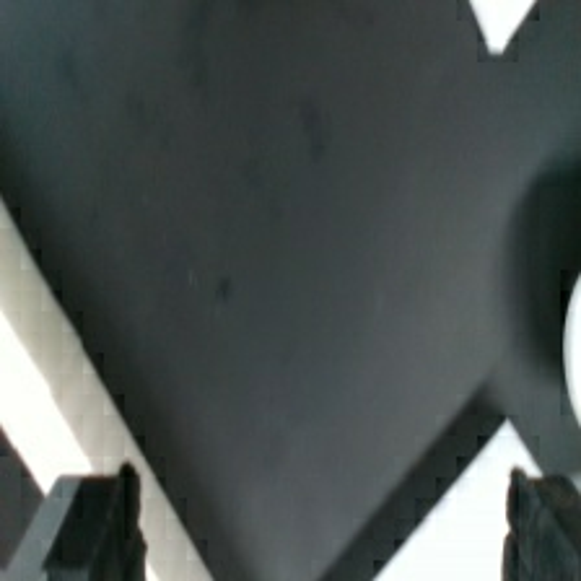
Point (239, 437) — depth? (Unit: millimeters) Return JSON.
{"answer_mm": 208}
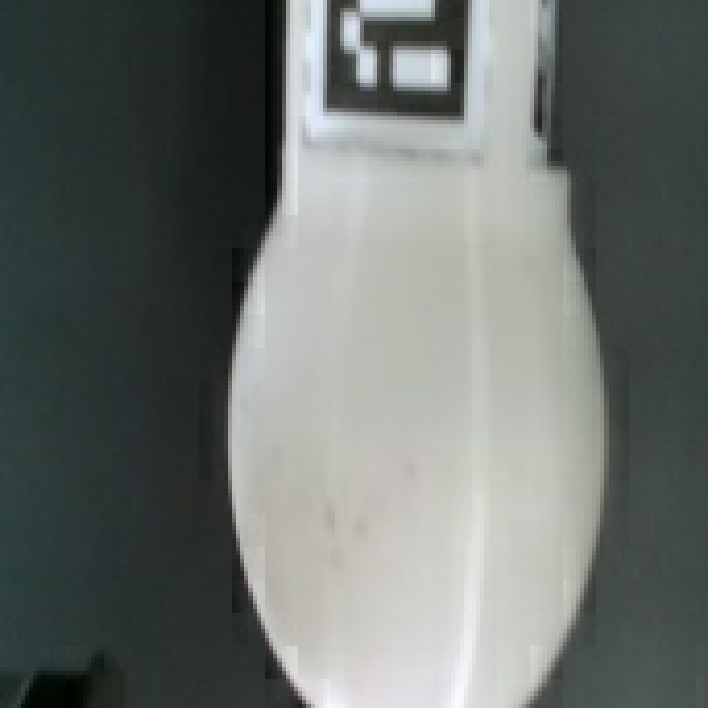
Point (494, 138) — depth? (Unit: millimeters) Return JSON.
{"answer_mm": 86}
